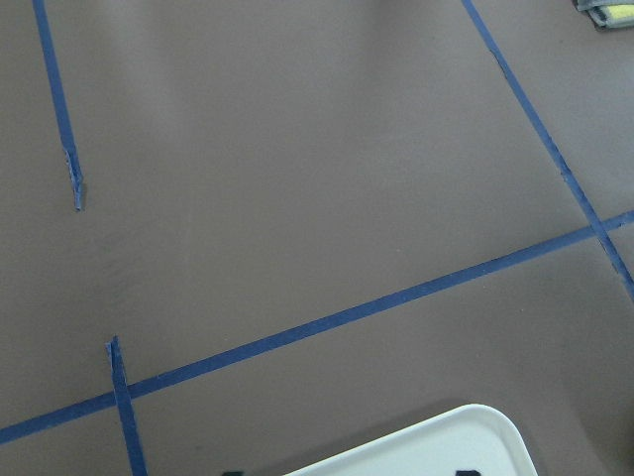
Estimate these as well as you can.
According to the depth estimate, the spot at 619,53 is 461 mm from the camera.
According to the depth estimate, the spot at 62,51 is 412 mm from the camera.
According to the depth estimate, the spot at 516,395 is 345 mm from the camera.
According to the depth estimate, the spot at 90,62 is 410 mm from the camera.
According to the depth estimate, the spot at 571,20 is 470 mm from the camera.
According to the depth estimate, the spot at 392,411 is 335 mm from the camera.
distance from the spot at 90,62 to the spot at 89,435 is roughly 311 mm
